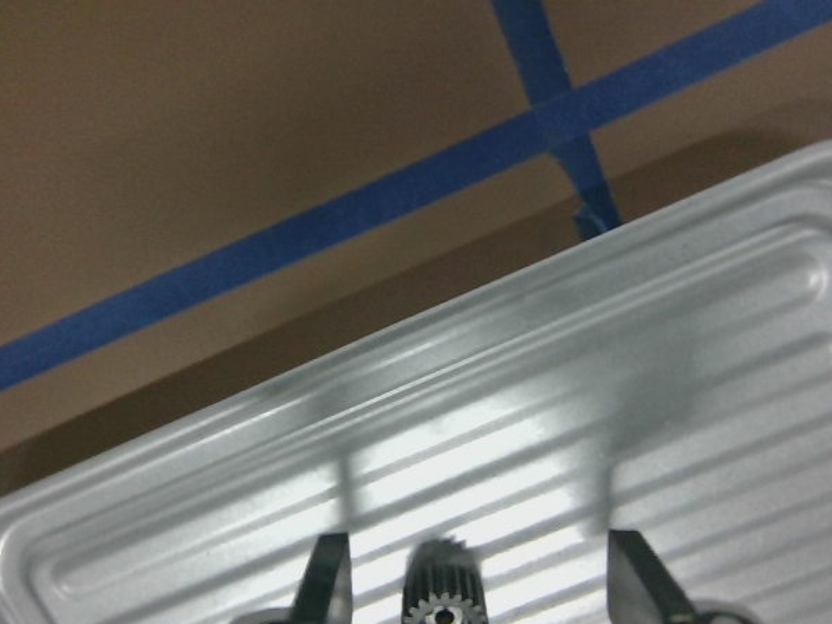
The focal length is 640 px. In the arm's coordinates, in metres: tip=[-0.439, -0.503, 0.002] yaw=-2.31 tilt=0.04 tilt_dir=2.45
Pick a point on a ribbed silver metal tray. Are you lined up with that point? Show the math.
Ribbed silver metal tray: at (706, 387)
Spot straight below the gripper: (475, 552)
Gap right in the image ≈ 0.057 m
Gap up in the image ≈ 0.043 m
Image right, in the arm's axes = (cos(yaw), sin(yaw)) = (cos(-2.31), sin(-2.31)) = (-0.674, -0.739)
Image up, in the arm's axes = (-sin(yaw), cos(yaw)) = (0.739, -0.674)
Move = gap right × image right + gap up × image up = 0.057 × (-0.674, -0.739) + 0.043 × (0.739, -0.674) = (-0.007, -0.071) m
Target = tip + move = (-0.439, -0.503) + (-0.007, -0.071) = (-0.446, -0.574) m
Length of the move = √((-0.007)² + (-0.071)²) = 0.071 m
Lined up (within 0.02 m)? 0.071 ≥ 0.02, so no
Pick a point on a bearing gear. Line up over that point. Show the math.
Bearing gear: at (444, 610)
Spot straight below the gripper: (475, 552)
Gap right in the image ≈ -0.009 m
Gap up in the image ≈ -0.012 m
Image right, in the arm's axes = (cos(yaw), sin(yaw)) = (cos(-2.31), sin(-2.31)) = (-0.674, -0.739)
Image up, in the arm's axes = (-sin(yaw), cos(yaw)) = (0.739, -0.674)
Move = gap right × image right + gap up × image up = -0.009 × (-0.674, -0.739) + (-0.012) × (0.739, -0.674) = (-0.003, 0.015) m
Target = tip + move = (-0.439, -0.503) + (-0.003, 0.015) = (-0.442, -0.488) m
Length of the move = √((-0.003)² + 0.015²) = 0.015 m
Lined up before moving (within 0.02 m)? 0.015 < 0.02, so yes
